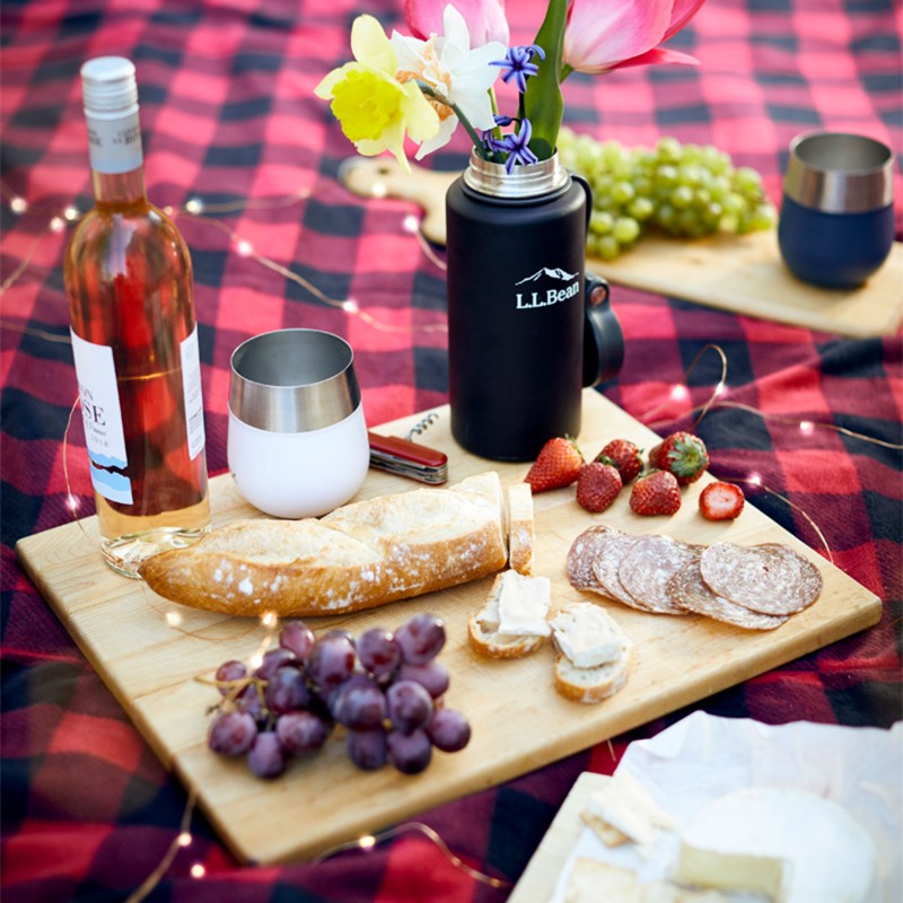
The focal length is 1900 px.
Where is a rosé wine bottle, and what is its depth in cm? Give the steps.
Position in the image: (133, 341)
Endpoints: (106, 57), (133, 576)
Size in the image = √((133 − 106)² + (576 − 57)²) = 520 px
Physical size ≈ 29.0 cm
Distance from the camera = focal length × physical size ÷ size in the image = 1900 × 29.0 ÷ 520 = 106.0 cm
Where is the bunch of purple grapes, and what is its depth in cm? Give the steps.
Position in the image: (341, 695)
Endpoints: (217, 713), (447, 686)
Size in the image = √((447 − 217)² + (713 − 686)²) = 232 px
Physical size ≈ 12.0 cm
Distance from the camera = focal length × physical size ÷ size in the image = 1900 × 12.0 ÷ 232 = 98.3 cm
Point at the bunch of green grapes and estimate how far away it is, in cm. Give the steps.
Position in the image: (664, 191)
Endpoints: (562, 161), (772, 207)
Size in the image = √((772 − 562)² + (207 − 161)²) = 215 px
Physical size ≈ 17.5 cm
Distance from the camera = focal length × physical size ÷ size in the image = 1900 × 17.5 ÷ 215 = 154.7 cm
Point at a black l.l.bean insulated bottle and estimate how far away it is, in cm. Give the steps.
Position in the image: (520, 308)
Endpoints: (520, 166), (523, 459)
Size in the image = √((523 − 520)² + (459 − 166)²) = 293 px
Physical size ≈ 18.5 cm
Distance from the camera = focal length × physical size ÷ size in the image = 1900 × 18.5 ÷ 293 = 120.0 cm
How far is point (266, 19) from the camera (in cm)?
185.7
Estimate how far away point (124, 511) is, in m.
1.11
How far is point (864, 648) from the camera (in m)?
1.11
